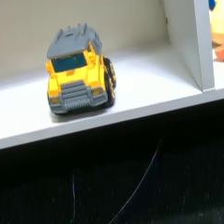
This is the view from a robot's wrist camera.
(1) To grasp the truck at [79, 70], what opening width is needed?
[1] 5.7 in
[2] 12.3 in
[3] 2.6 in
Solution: 3
